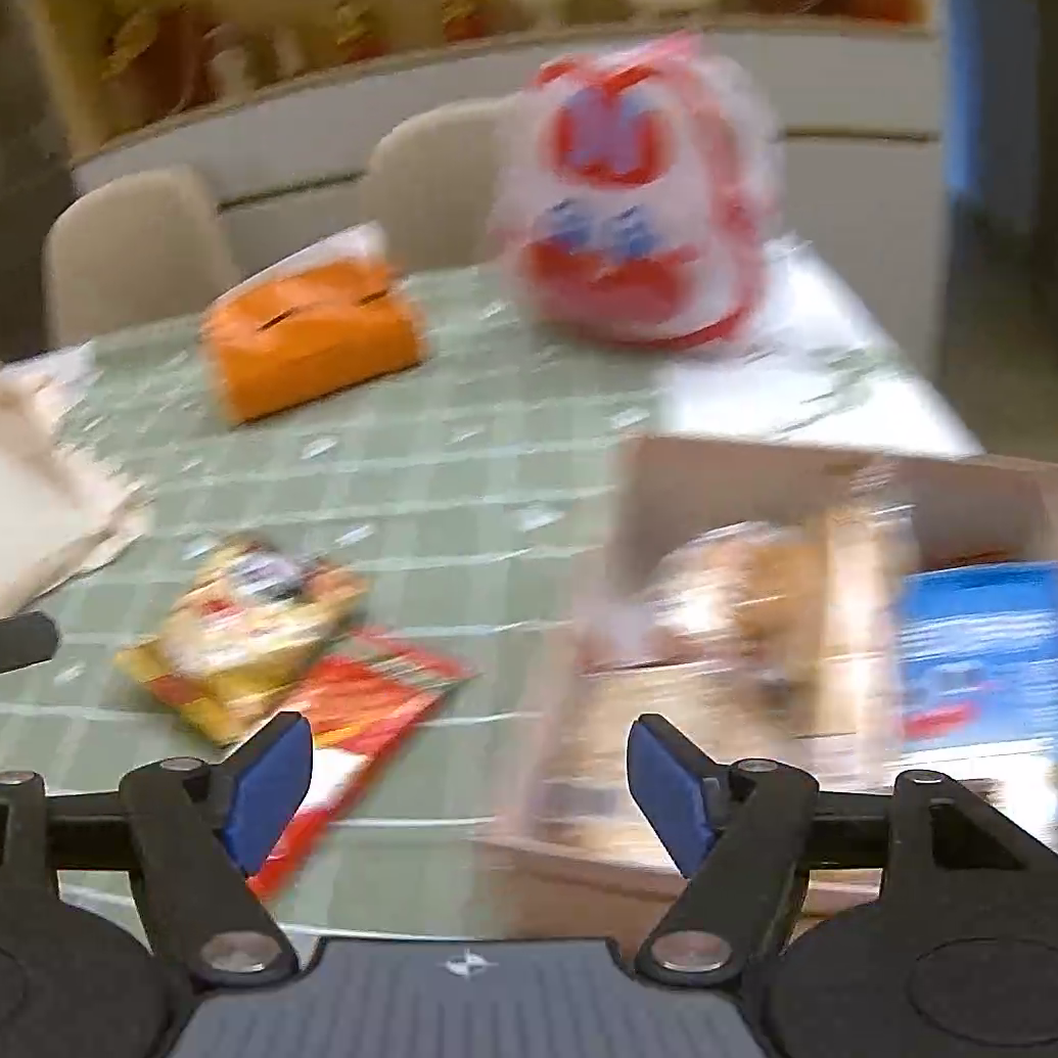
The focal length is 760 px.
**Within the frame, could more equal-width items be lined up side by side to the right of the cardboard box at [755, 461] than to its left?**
no

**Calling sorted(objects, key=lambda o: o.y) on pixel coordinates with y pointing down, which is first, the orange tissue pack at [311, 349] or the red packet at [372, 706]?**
the orange tissue pack

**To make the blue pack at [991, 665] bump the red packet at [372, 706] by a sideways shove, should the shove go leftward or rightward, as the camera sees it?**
leftward

